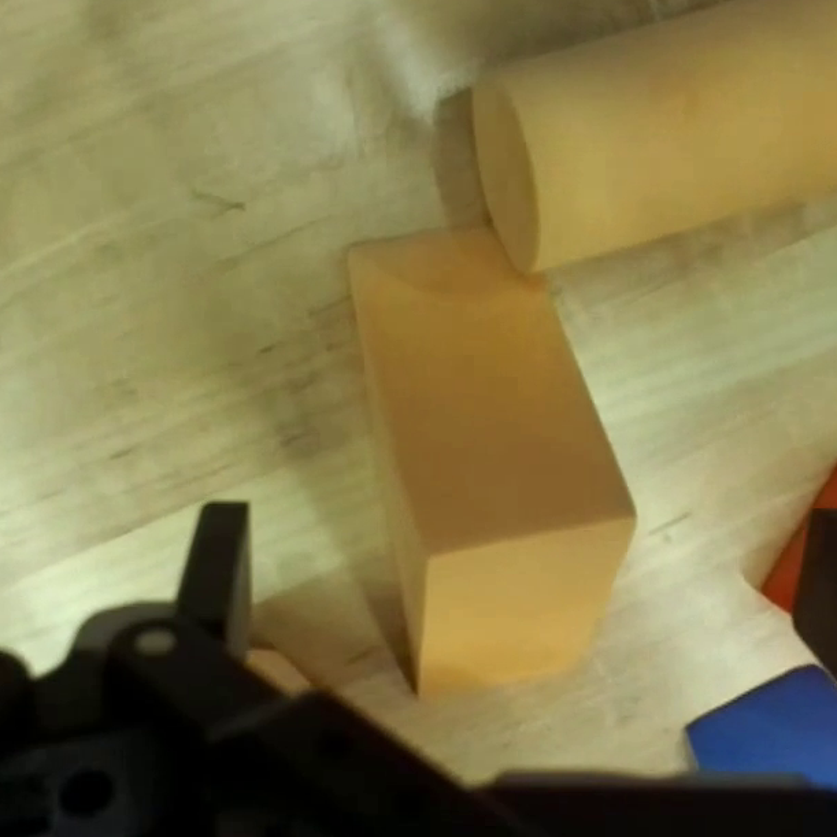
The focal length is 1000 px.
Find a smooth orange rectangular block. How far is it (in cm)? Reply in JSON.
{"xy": [510, 508], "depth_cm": 17.1}
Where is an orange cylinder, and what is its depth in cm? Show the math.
Pixel: (704, 118)
Endpoints: (684, 15), (739, 211)
Size in the image = sqrt((739 - 684)^2 + (211 - 15)^2) = 204 px
Actual size: about 3.6 cm
Distance from the camera = focal length * actual size / size in the image = 1000 * 3.6 / 204 = 17.6 cm
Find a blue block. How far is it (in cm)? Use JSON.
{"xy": [784, 730], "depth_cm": 23.0}
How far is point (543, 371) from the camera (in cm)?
18.4
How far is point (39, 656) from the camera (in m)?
0.216
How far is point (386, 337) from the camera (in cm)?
18.9
